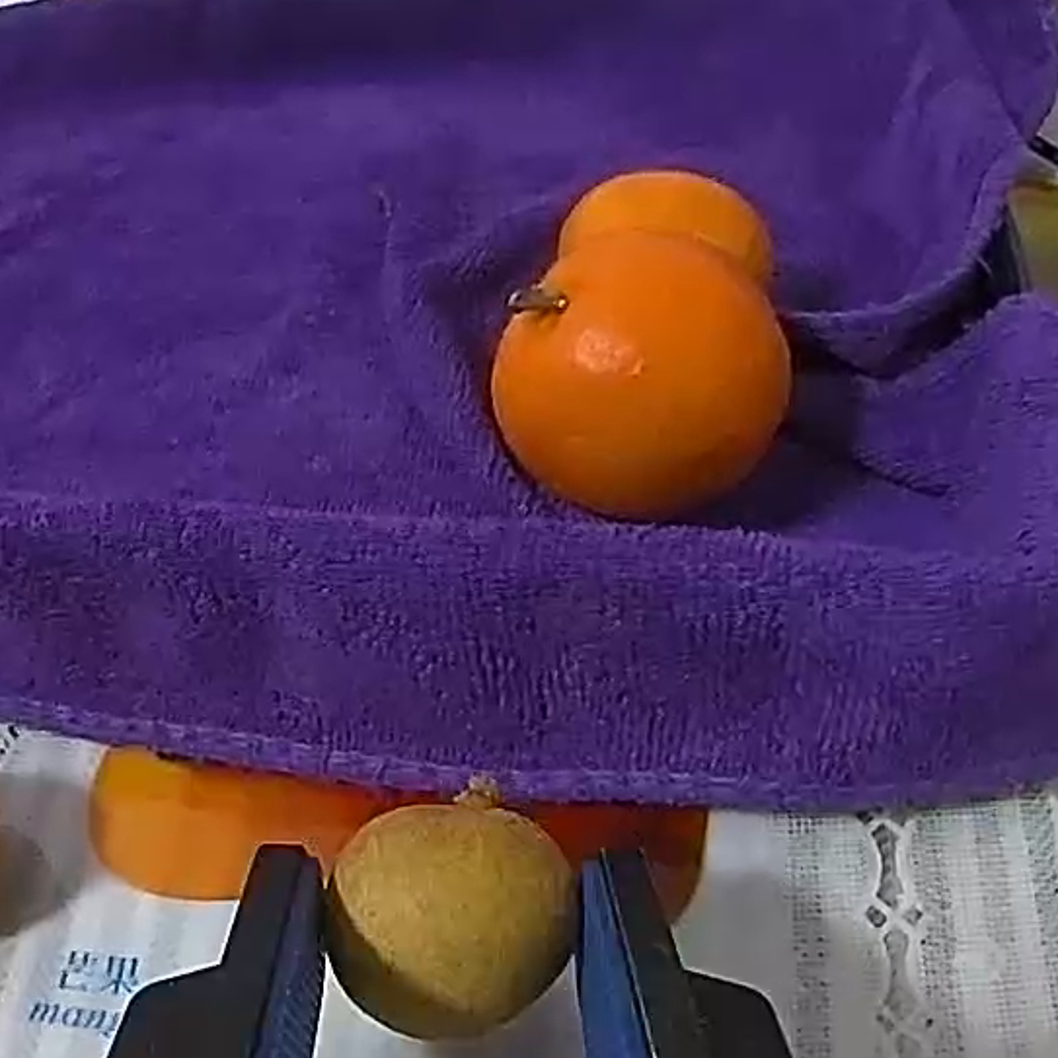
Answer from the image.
* **measured depth of the towel at pixel (151, 285):** 24.2cm
* **the yellow-brown round fruit at pixel (453, 901) width, estimated:** 2.3cm
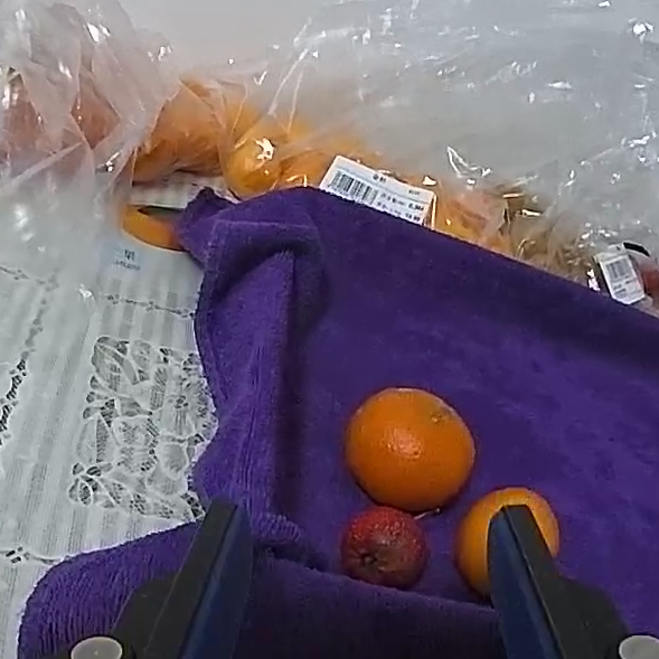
* **measured depth of the large orange at pixel (408, 446):** 20.4cm
* **the large orange at pixel (408, 446) width, estimated:** 4.1cm
